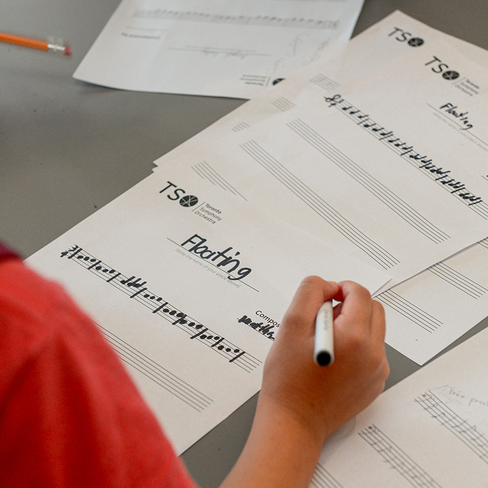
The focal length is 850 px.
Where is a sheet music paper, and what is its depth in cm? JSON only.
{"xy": [188, 291], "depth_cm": 62.9}
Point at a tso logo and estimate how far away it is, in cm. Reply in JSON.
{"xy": [179, 195], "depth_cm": 69.2}
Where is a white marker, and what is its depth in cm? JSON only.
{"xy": [324, 335], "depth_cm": 54.1}
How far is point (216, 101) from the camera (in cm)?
78.9
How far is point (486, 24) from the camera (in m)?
0.81
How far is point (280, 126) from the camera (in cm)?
73.7
